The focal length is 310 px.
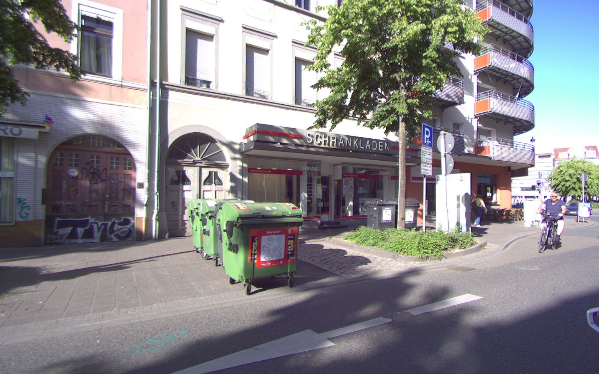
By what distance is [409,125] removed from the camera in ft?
35.8

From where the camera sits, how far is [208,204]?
23.0ft

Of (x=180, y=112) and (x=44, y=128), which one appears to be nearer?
(x=44, y=128)

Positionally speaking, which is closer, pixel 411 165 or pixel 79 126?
pixel 79 126

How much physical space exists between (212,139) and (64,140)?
185 inches

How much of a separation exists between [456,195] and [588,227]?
987 centimetres

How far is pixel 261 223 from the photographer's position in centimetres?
508

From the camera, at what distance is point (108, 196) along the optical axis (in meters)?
10.5

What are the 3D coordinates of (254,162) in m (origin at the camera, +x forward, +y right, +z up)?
(13.52, -1.94, 1.01)

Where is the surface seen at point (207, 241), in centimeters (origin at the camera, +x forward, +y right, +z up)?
(687, -204, -116)

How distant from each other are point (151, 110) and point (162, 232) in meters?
4.15

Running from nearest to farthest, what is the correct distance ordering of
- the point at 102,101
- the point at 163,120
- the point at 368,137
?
the point at 102,101 < the point at 163,120 < the point at 368,137

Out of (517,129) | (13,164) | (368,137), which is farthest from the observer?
(517,129)

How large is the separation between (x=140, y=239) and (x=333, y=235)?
6610 mm

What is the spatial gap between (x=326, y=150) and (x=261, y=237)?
816cm

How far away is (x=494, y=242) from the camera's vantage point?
10.2m

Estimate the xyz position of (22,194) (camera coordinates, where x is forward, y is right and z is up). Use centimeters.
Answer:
(918, -815, -21)

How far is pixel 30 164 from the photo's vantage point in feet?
30.4

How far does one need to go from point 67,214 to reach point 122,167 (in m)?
2.12

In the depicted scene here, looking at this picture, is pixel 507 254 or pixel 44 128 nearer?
pixel 507 254

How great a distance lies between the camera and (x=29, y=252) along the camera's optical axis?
8.15 meters

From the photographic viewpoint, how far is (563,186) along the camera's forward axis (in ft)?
142

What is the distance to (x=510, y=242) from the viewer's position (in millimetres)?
10994
